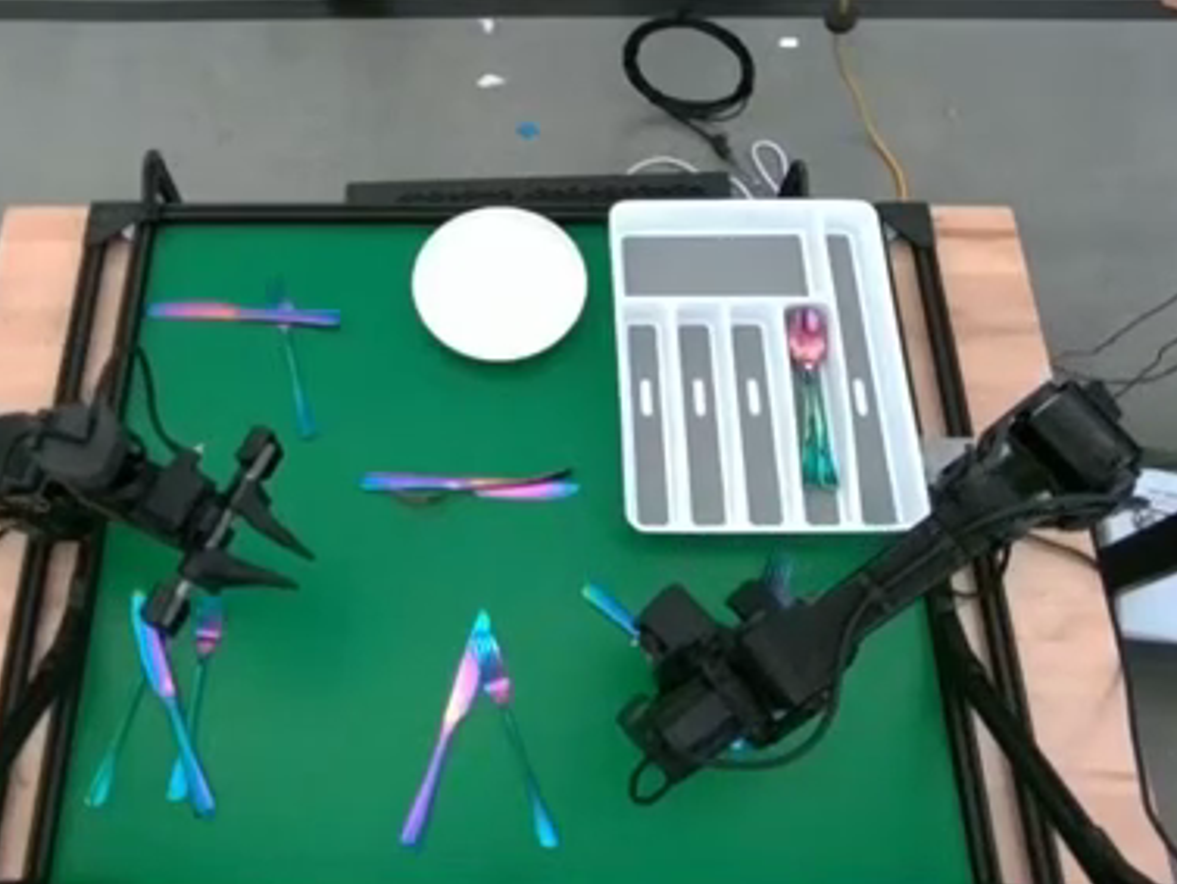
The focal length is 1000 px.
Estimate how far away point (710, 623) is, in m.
0.86
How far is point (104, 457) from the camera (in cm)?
75.3
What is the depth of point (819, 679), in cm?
69.8
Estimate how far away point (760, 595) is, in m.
0.90
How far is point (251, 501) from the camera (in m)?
0.81
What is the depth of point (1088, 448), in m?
0.65
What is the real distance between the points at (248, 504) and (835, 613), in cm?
45.5
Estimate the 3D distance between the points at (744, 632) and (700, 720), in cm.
7.4
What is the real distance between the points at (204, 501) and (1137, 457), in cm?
67.3
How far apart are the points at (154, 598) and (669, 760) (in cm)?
41.4
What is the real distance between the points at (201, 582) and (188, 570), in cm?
1.5
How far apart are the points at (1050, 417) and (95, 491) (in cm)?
69.8
